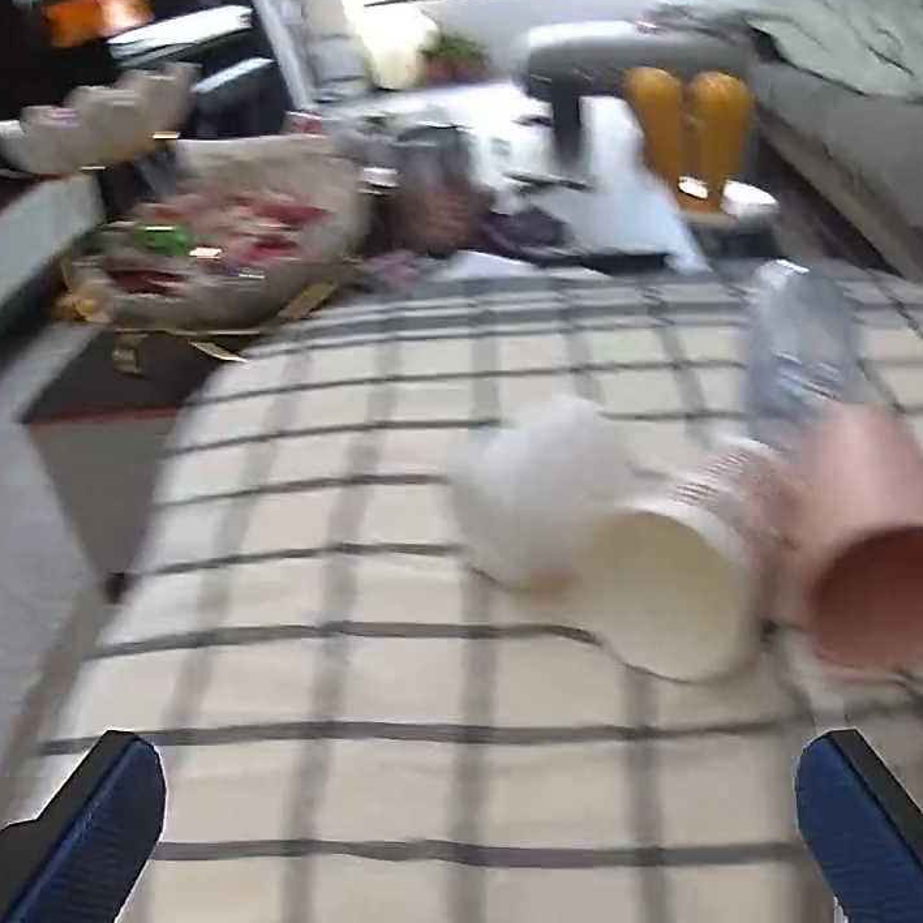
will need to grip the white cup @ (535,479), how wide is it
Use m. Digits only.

0.082

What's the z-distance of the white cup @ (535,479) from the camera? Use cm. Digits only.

31.7

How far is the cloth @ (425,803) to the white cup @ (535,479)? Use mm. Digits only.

132

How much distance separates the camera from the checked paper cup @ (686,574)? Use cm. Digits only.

27.6

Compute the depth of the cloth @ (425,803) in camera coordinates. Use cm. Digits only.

26.8

